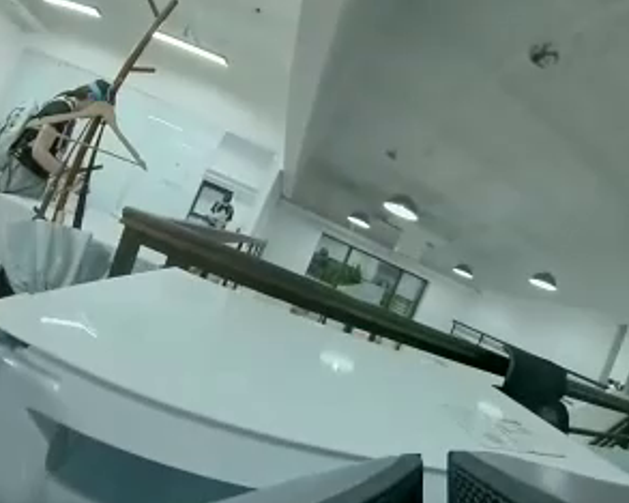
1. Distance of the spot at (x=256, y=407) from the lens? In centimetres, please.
14.4 cm
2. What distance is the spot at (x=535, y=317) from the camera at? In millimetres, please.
4461 mm
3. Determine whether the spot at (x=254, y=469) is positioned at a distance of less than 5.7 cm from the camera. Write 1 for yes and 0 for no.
0
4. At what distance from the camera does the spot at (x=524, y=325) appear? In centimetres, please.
447.5 cm
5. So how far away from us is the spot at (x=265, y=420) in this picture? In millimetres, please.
135 mm
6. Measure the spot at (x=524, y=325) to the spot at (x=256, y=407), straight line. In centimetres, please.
563.9 cm
